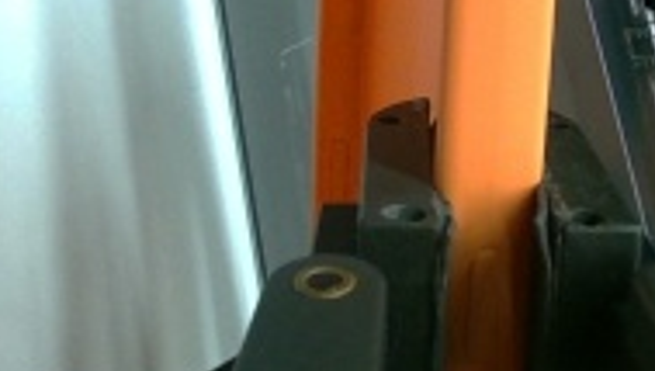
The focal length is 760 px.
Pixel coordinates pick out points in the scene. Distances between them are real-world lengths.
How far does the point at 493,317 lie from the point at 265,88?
0.15 metres

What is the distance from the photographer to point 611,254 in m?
0.07

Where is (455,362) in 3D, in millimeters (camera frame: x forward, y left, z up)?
(79, -14, -18)

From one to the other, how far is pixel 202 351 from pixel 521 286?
0.12 m

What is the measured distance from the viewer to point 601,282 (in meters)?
0.07

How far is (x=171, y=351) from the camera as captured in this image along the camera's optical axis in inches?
6.74

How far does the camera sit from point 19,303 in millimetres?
142

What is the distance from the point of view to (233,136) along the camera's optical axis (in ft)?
0.67

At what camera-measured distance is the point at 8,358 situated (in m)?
0.14

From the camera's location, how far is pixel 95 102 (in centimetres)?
16.6

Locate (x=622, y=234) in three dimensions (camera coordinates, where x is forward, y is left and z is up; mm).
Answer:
(69, -28, -5)

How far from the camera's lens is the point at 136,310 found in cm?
16.5

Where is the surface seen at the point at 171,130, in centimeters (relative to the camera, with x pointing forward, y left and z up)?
(18.5, 3.7, 1.4)

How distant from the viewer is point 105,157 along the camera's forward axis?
0.544ft
